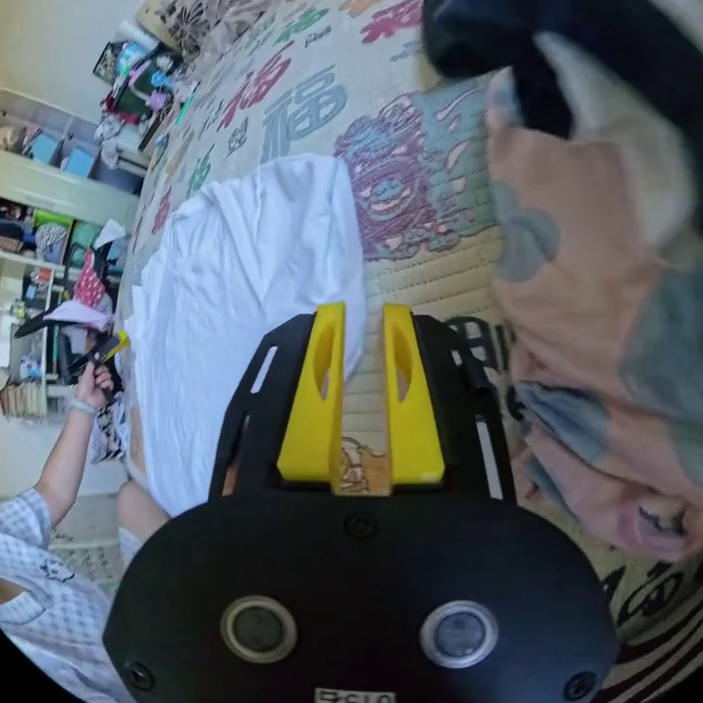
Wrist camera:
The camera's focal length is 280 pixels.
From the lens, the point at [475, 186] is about 0.147 meters away.
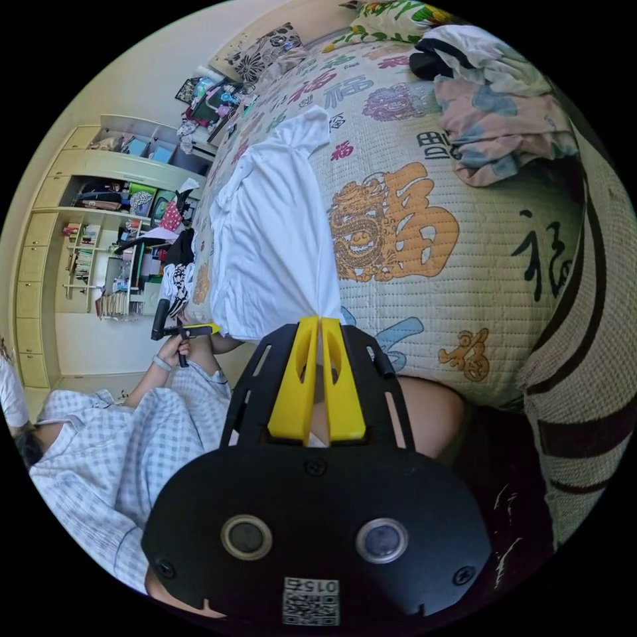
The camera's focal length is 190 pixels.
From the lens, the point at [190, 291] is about 0.682 meters away.
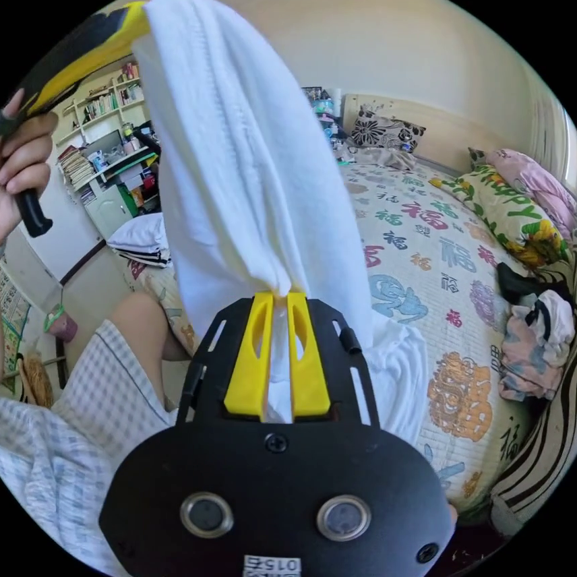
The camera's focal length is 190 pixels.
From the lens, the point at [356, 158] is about 1.195 meters away.
